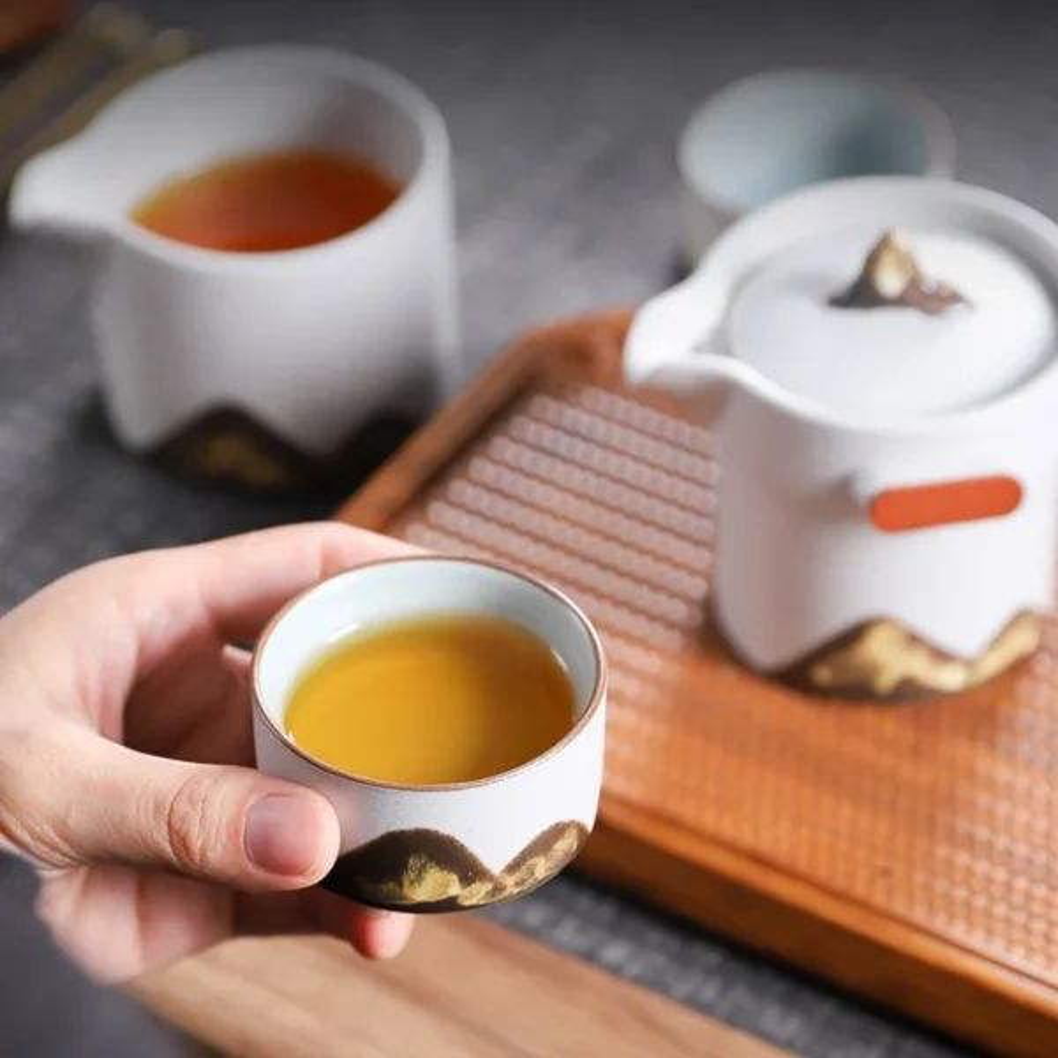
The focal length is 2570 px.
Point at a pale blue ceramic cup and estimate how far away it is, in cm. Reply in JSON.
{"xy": [799, 143], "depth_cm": 68.1}
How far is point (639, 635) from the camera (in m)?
0.569
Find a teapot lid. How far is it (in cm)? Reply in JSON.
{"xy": [893, 321], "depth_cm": 51.0}
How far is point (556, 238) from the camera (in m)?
0.725
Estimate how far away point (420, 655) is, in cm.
45.9
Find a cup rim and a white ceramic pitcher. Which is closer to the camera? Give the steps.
Cup rim: at (434, 787), depth ~ 41.5 cm
White ceramic pitcher: at (260, 311), depth ~ 58.4 cm
Depths: 41.5 < 58.4
Closer: cup rim
